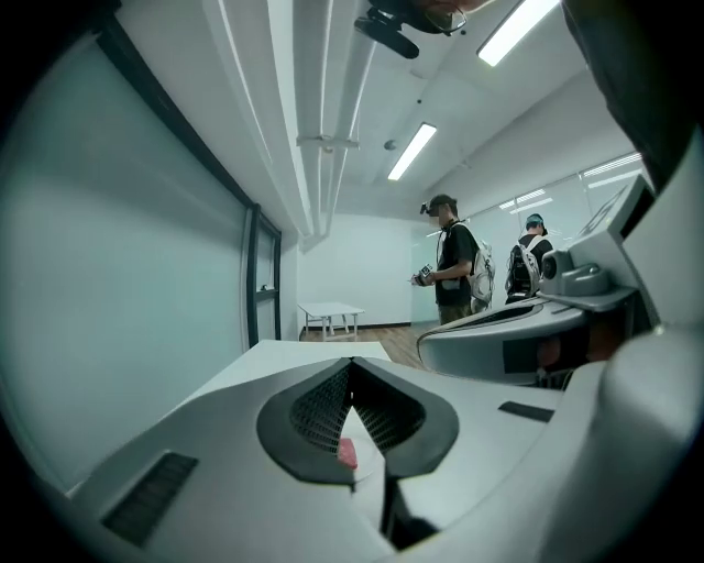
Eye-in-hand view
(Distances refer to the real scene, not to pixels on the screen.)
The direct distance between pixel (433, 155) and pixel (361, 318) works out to 3.38 metres.
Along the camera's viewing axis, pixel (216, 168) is 0.69 metres out.
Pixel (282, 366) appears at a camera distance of 0.53 metres.
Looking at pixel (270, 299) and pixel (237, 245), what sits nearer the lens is pixel (237, 245).
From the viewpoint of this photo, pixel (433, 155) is 2.35 metres away.
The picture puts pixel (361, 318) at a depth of 3.34 metres.
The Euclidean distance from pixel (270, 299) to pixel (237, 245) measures 0.99 metres.
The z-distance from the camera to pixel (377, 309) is 3.41 metres.
